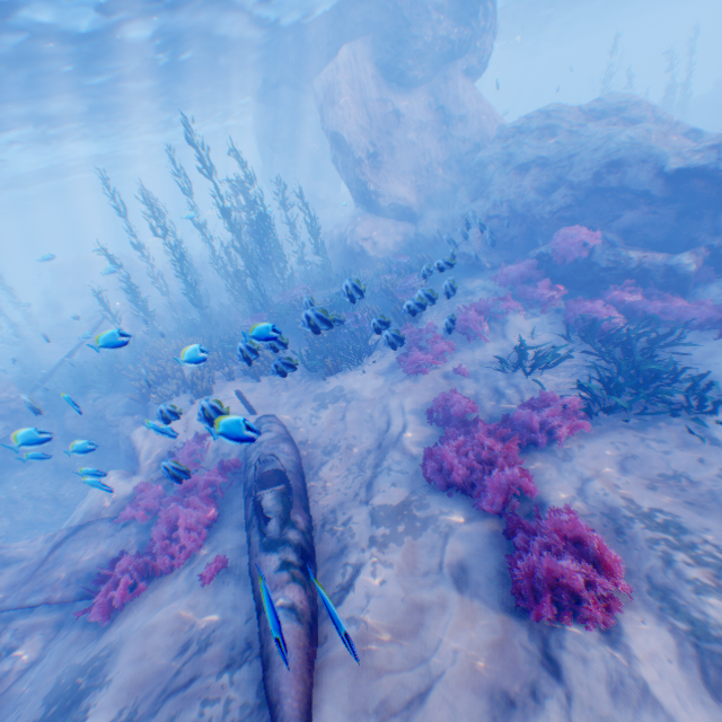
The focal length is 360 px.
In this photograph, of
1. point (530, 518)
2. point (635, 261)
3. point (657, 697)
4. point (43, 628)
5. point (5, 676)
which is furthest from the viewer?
point (635, 261)

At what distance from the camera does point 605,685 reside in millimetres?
3215

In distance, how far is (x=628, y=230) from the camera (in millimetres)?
11148

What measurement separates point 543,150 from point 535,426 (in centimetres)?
1264

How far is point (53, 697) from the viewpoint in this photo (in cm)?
513

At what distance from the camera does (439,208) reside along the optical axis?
18.8 m

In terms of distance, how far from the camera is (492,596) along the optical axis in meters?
4.32

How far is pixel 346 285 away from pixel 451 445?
12.8ft

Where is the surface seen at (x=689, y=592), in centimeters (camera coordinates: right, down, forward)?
(359, 253, 394)

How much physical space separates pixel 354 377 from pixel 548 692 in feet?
29.5

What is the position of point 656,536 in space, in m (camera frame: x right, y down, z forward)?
(3.87, 2.30, 4.73)

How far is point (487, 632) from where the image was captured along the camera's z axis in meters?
3.88

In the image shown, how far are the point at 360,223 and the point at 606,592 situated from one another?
1729 cm

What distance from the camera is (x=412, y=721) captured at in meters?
3.18

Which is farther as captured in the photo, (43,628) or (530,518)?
(43,628)

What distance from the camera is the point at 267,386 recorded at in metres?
12.6

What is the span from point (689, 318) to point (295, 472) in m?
10.4

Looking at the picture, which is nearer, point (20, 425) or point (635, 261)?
point (635, 261)

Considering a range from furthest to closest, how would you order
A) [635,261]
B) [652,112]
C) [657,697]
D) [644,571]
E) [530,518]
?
[652,112] → [635,261] → [530,518] → [644,571] → [657,697]

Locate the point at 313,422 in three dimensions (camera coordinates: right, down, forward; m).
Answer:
(-1.33, 1.71, 10.05)

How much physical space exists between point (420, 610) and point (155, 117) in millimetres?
35264

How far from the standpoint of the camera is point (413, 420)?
905 centimetres

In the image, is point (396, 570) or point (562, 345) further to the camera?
point (562, 345)
